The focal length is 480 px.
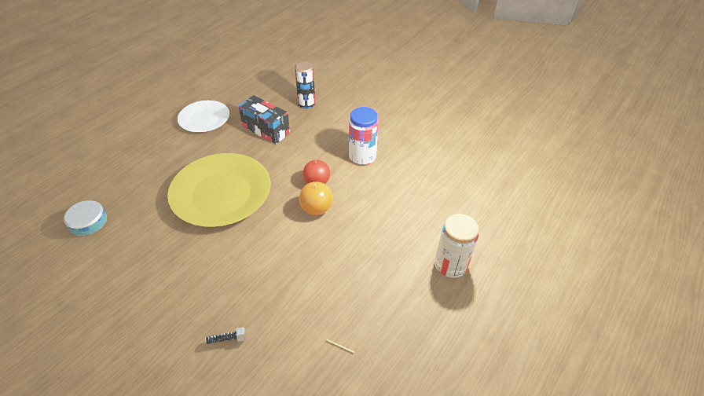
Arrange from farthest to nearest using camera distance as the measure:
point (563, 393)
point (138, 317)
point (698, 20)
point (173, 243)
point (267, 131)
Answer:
point (698, 20) > point (267, 131) > point (173, 243) > point (138, 317) > point (563, 393)

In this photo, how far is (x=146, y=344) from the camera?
0.946 meters

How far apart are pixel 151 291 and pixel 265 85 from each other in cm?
76.5

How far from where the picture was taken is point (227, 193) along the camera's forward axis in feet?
3.973

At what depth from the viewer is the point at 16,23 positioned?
1.768 m

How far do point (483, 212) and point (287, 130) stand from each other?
1.891 feet

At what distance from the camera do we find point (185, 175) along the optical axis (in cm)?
123.2

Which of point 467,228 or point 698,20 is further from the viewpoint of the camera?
point 698,20

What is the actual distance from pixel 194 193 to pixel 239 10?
0.956 meters

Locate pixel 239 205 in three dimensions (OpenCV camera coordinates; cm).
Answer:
(-27.6, 1.8, 118.5)

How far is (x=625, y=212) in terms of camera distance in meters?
1.192

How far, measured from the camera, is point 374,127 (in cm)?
120.4

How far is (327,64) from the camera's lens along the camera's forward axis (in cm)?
161.2

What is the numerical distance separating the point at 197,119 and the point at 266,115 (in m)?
0.239

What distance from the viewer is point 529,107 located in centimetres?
147.1

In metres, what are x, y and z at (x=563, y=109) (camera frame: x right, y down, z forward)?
(0.640, -0.267, 1.465)

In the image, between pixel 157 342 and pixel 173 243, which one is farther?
pixel 173 243
